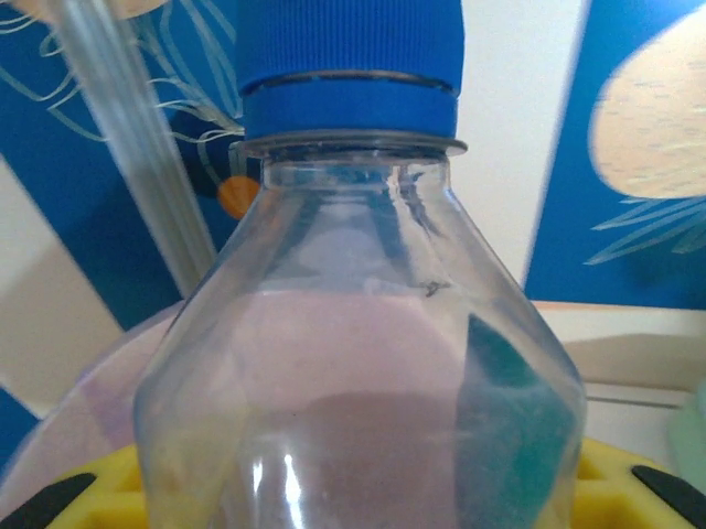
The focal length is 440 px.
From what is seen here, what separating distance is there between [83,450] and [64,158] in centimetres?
23.8

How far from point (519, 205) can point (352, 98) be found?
39.7 cm

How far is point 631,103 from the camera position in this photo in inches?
13.71

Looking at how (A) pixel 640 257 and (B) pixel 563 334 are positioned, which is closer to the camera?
(A) pixel 640 257

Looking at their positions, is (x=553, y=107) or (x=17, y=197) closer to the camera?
(x=17, y=197)

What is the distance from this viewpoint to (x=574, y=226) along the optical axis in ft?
1.418

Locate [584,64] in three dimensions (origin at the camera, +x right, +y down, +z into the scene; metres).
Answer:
(0.180, -0.156, 0.336)

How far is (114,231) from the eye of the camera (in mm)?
424

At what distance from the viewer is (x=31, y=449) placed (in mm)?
230

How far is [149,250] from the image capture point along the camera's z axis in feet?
1.575

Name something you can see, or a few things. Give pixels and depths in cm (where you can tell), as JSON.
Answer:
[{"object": "clear plastic bottle", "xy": [353, 364]}, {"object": "blue cap", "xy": [352, 61], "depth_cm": 6.8}]

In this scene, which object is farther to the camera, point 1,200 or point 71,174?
point 71,174

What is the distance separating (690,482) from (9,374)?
0.631m

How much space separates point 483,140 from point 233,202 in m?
0.274

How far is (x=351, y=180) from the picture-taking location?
72 millimetres

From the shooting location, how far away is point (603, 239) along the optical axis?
1.430ft

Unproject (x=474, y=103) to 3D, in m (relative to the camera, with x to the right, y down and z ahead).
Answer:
(0.104, -0.138, 0.371)

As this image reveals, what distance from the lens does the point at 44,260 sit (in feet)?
1.149
